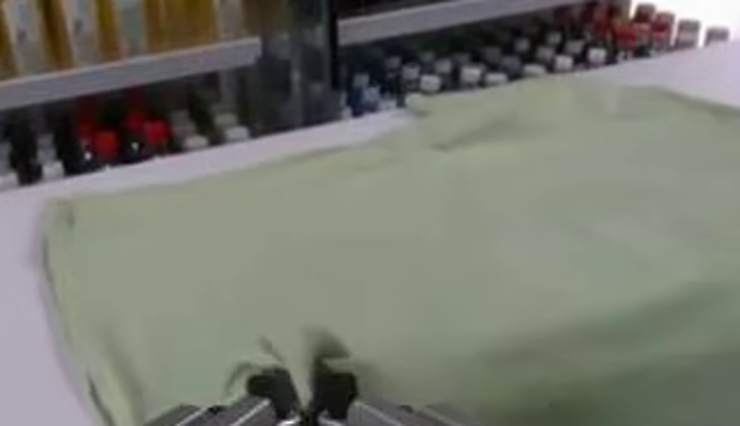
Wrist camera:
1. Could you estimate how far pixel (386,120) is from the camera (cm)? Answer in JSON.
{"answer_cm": 66.7}
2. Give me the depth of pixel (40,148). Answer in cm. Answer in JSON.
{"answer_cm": 113.5}
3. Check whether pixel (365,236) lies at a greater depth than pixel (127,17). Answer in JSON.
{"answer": false}
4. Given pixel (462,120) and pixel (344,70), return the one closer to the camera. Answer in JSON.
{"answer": "pixel (462,120)"}
